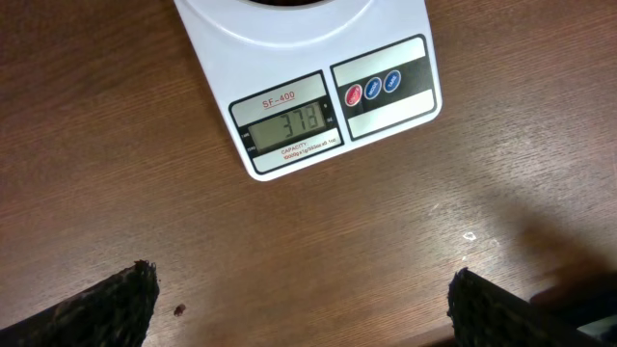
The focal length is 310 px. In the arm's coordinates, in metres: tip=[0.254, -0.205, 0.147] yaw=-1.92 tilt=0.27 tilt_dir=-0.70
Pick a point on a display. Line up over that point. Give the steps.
Display: at (283, 128)
Spot straight below the gripper: (290, 176)
Gap right in the image ≈ -0.005 m
Gap up in the image ≈ 0.039 m
Image right, in the arm's axes = (cos(yaw), sin(yaw)) = (cos(-1.92), sin(-1.92)) = (-0.342, -0.940)
Image up, in the arm's axes = (-sin(yaw), cos(yaw)) = (0.940, -0.342)
Move = gap right × image right + gap up × image up = -0.005 × (-0.342, -0.940) + 0.039 × (0.940, -0.342) = (0.038, -0.009) m
New position = tip + move = (0.254, -0.205) + (0.038, -0.009) = (0.292, -0.214) m
Length of the move = √(0.038² + (-0.009)²) = 0.039 m
Already lined up (within 0.02 m)? 0.039 ≥ 0.02, so no
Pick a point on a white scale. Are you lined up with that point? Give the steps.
White scale: at (320, 68)
Spot straight below the gripper: (290, 176)
Gap right in the image ≈ 0.020 m
Gap up in the image ≈ 0.080 m
Image right, in the arm's axes = (cos(yaw), sin(yaw)) = (cos(-1.92), sin(-1.92)) = (-0.342, -0.940)
Image up, in the arm's axes = (-sin(yaw), cos(yaw)) = (0.940, -0.342)
Move = gap right × image right + gap up × image up = 0.020 × (-0.342, -0.940) + 0.080 × (0.940, -0.342) = (0.068, -0.046) m
New position = tip + move = (0.254, -0.205) + (0.068, -0.046) = (0.322, -0.251) m
Length of the move = √(0.068² + (-0.046)²) = 0.082 m
Lined up (within 0.02 m)? 0.082 ≥ 0.02, so no
